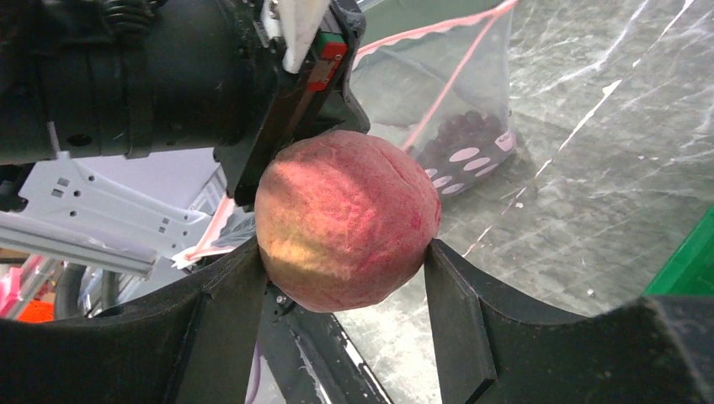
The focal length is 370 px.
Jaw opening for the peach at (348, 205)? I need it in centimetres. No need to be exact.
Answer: 7
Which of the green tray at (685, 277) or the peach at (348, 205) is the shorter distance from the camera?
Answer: peach
